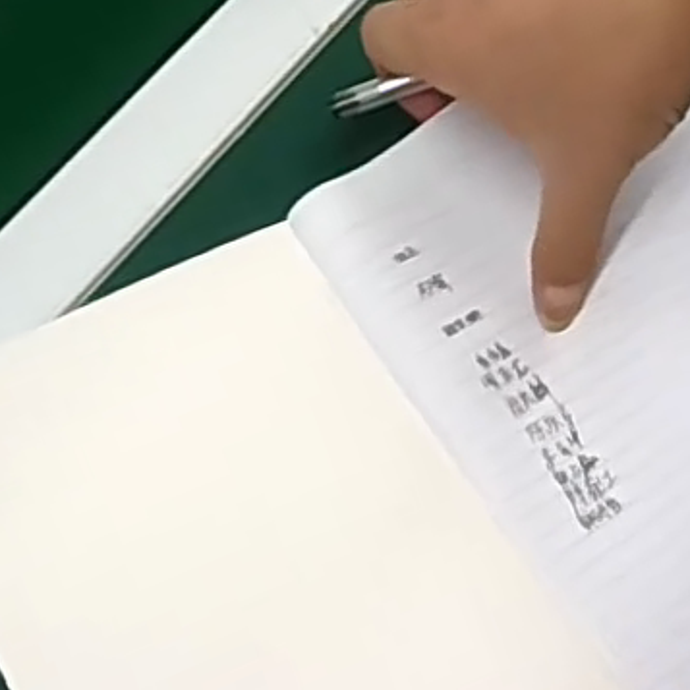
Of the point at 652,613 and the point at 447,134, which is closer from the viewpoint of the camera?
the point at 652,613

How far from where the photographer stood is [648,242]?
1.256 feet

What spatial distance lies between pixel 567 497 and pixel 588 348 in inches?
2.12

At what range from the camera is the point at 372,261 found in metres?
0.382

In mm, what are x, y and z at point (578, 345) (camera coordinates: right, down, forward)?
(79, 0, 372)

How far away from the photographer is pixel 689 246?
1.248ft

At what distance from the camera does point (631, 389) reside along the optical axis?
0.365m

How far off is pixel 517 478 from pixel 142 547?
12.2 cm

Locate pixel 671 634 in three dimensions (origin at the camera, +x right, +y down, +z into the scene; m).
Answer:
(0.100, 0.089, 0.329)

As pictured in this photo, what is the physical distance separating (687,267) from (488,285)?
2.77 inches

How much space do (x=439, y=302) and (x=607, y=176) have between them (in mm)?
76

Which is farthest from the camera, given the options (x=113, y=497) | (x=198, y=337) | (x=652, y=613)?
(x=198, y=337)

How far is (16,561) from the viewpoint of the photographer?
1.128 ft

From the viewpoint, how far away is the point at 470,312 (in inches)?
14.76

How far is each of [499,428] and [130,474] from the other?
0.124 m

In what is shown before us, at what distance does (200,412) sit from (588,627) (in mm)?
157

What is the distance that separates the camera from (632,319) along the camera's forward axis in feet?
1.229

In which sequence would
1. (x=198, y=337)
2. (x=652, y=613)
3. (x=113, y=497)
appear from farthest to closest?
1. (x=198, y=337)
2. (x=113, y=497)
3. (x=652, y=613)

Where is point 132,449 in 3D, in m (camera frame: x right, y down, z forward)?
(-0.071, 0.036, 0.386)

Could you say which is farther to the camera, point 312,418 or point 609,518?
point 312,418

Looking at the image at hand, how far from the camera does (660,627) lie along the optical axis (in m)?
0.331

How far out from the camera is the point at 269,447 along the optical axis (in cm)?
39.5

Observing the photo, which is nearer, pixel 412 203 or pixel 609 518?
pixel 609 518
